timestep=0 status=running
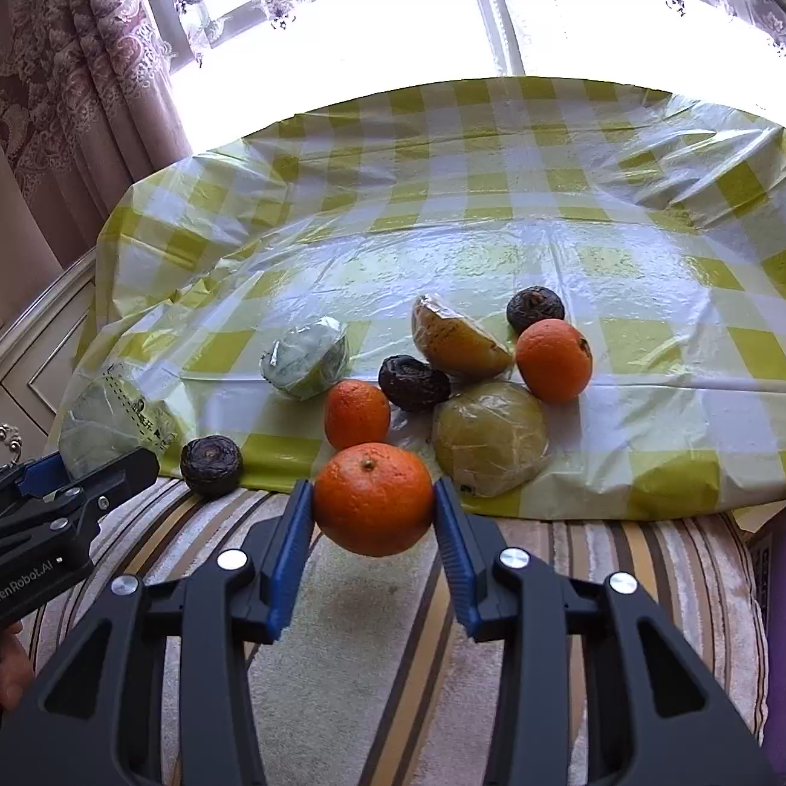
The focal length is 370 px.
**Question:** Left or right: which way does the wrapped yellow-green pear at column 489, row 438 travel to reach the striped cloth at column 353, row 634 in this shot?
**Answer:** left

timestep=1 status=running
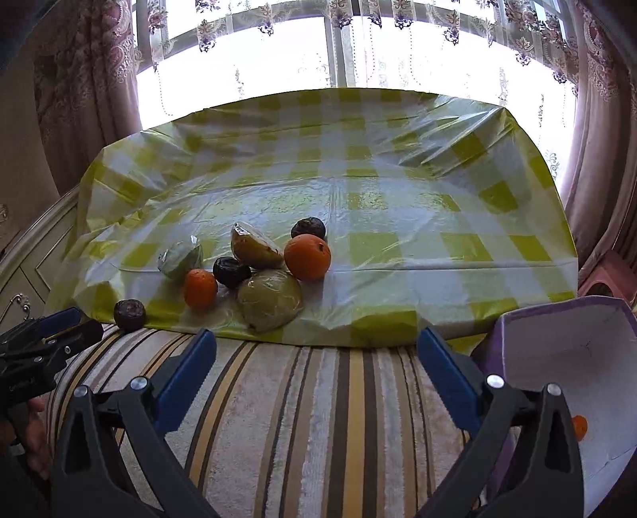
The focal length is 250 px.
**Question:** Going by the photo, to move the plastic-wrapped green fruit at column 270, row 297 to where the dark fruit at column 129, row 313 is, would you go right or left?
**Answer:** left

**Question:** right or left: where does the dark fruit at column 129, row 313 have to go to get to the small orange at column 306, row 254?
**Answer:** right

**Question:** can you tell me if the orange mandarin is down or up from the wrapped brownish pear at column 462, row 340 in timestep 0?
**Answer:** down

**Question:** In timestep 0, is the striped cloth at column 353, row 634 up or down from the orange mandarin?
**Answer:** down

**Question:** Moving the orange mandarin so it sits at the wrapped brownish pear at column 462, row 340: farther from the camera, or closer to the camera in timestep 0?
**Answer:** farther

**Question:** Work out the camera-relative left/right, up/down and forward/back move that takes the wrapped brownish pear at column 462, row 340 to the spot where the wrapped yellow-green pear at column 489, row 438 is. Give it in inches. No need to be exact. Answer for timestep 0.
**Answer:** 0 right / 2 down / 1 back

